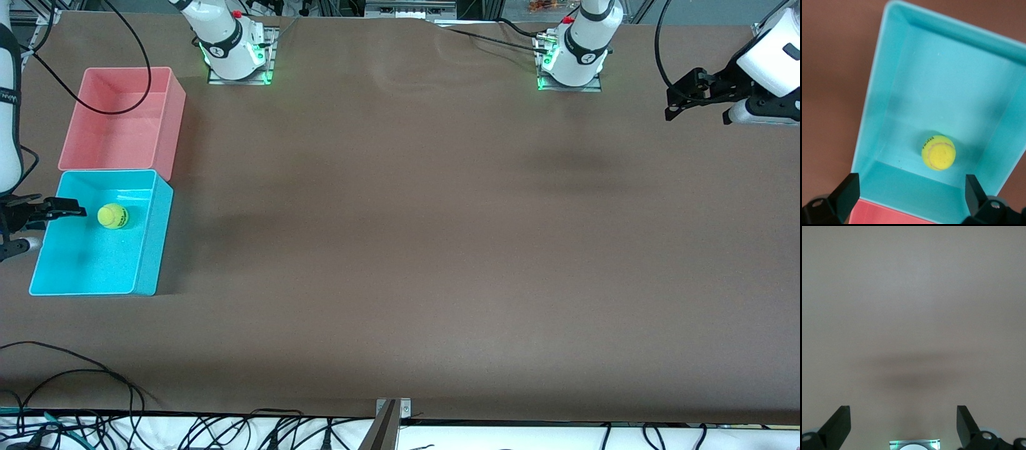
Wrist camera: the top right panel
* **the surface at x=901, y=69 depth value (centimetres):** 32.7
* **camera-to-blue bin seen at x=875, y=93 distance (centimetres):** 28.5
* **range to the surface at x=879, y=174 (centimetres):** 37.2
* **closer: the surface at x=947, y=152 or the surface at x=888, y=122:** surface at x=947, y=152
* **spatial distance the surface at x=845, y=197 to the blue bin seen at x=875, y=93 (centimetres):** 18.1
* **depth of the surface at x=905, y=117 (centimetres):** 36.0
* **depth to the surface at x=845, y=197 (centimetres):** 12.6
